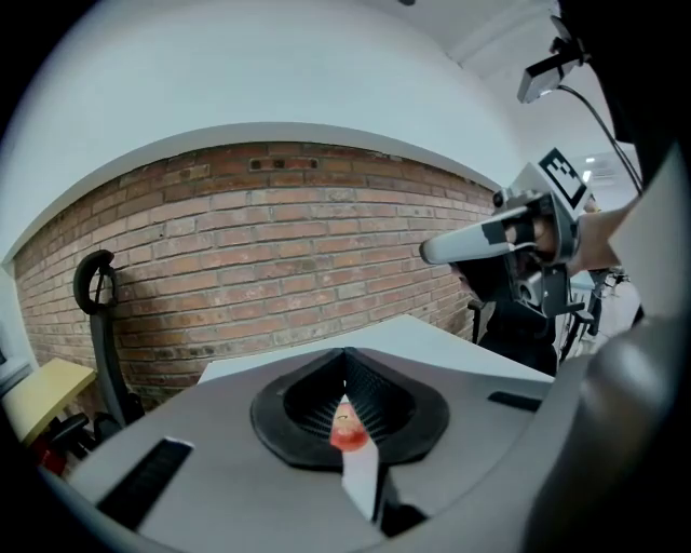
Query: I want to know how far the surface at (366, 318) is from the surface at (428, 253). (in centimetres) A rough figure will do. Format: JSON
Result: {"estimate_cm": 52}
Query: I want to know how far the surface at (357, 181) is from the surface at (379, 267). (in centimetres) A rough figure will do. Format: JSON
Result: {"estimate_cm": 33}
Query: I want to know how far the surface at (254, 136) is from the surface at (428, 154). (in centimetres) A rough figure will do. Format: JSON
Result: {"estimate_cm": 63}
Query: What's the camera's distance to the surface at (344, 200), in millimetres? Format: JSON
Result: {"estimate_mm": 543}
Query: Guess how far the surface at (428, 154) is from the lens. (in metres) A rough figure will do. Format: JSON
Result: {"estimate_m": 0.54}
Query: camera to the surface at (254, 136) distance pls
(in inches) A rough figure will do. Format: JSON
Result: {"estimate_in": 14}
